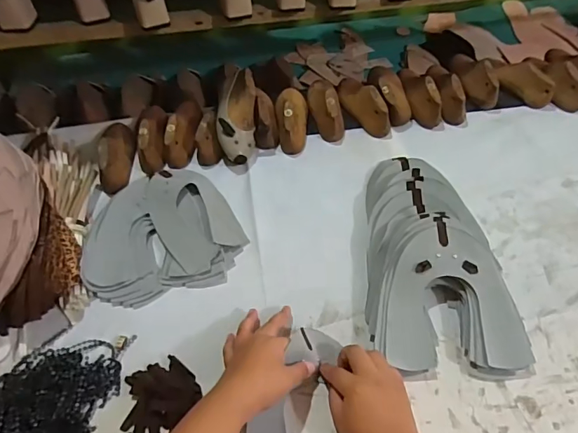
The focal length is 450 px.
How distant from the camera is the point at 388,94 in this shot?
0.70 meters

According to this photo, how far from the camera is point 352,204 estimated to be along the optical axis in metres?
0.64

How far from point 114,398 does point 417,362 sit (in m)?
0.33

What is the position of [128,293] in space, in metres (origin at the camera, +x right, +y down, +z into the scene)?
(-0.201, 0.097, 0.578)

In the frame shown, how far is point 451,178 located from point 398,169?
79 mm

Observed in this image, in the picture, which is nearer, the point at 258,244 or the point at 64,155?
the point at 258,244

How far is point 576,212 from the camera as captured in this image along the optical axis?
617 mm

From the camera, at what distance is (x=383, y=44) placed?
1.13 m

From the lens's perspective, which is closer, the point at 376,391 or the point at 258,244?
the point at 376,391

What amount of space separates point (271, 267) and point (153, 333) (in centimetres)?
16.2

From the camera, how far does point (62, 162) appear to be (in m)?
0.68

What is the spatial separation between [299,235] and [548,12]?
1031 mm

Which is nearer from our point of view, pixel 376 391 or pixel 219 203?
pixel 376 391

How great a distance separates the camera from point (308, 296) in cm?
56.7

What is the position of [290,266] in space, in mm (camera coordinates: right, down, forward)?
(3, 65, 593)

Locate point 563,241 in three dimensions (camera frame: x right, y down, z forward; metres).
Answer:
(0.368, 0.033, 0.594)

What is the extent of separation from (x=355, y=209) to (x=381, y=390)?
0.27 m

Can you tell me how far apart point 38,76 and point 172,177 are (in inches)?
24.88

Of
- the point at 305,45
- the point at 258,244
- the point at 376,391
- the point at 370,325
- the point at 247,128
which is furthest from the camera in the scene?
the point at 305,45

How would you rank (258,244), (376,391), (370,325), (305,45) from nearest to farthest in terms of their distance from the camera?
(376,391), (370,325), (258,244), (305,45)

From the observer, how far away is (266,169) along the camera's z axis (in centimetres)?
69.8

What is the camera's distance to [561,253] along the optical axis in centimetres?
58.3

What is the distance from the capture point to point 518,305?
0.54 metres
